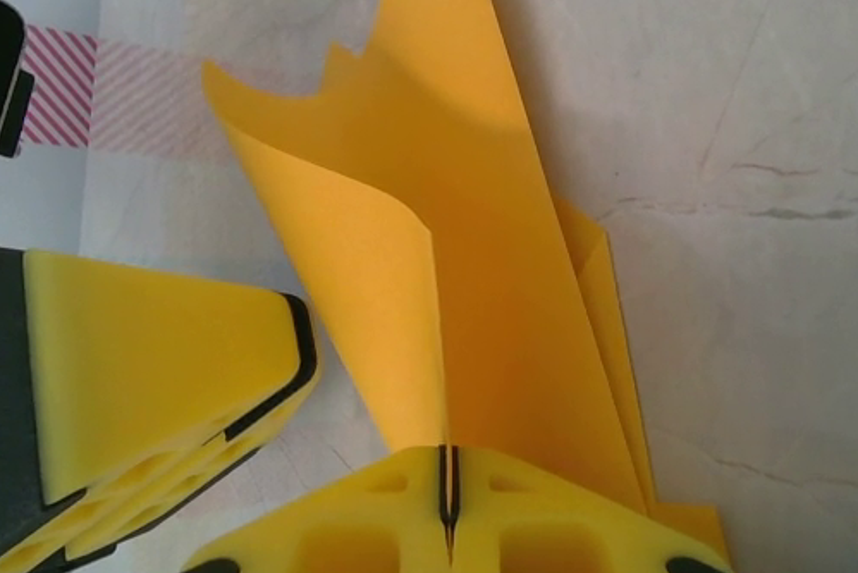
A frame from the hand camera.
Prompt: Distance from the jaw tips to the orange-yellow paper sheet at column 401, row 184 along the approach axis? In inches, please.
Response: 1.6 inches along the approach axis.

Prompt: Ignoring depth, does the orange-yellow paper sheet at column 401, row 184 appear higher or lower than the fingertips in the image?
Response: The orange-yellow paper sheet at column 401, row 184 is higher in the image.

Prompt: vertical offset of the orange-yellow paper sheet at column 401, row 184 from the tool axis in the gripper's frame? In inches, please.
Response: It's 1.1 inches up in the gripper's frame.

